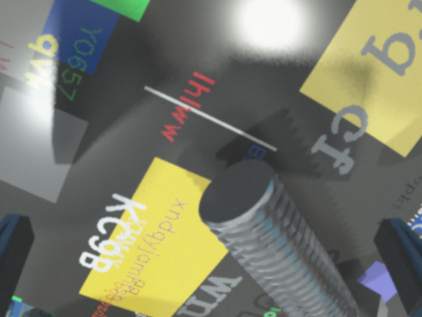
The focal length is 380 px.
(1) From the book at (213, 83), how far is the bolt at (294, 268) in centimeters? Roughly is fine.
Solution: Somewhere around 5 cm.
(2) I'd like the distance from the camera to the bolt at (294, 268). Use centimeters. Roughly is fine.
Solution: The depth is 9 cm.
(3) Does the book at (213, 83) sit beyond the 4 cm mark from the camera? Write 1 for yes and 0 for no.
Solution: 1
(4) What is the depth value of pixel (125, 185) in centimeters? Roughly is fine.
Solution: Looks like 10 cm.
(5) Let me know the depth of pixel (270, 91). Use centimeters. Roughly is fine.
Solution: 9 cm or so.
(6) What is the depth value of pixel (156, 33) in centimeters? Roughly is fine.
Solution: Close to 8 cm.
